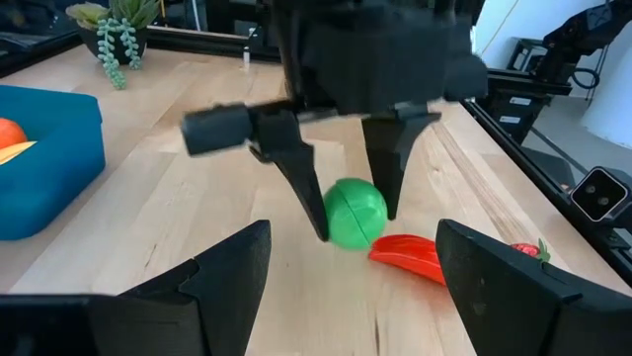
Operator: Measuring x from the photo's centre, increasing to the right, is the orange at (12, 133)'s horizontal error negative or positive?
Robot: Negative.
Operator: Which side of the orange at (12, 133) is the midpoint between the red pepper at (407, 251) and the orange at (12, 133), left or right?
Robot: Right.
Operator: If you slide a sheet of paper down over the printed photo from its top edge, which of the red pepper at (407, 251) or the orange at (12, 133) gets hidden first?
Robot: The orange.
